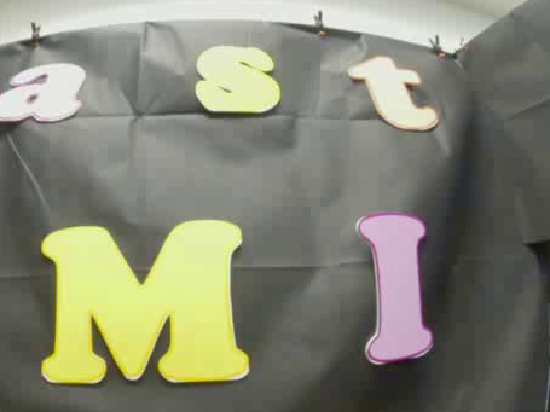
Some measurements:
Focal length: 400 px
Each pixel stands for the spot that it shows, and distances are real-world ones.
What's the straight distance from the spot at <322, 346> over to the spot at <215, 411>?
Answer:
9.2 in
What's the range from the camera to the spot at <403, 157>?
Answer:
35.8 in
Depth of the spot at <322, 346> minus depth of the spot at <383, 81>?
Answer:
-15.2 in
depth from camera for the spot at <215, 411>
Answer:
22.2 in
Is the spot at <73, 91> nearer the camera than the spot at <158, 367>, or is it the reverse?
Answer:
the spot at <158, 367>
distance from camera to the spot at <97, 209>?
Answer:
27.5 in
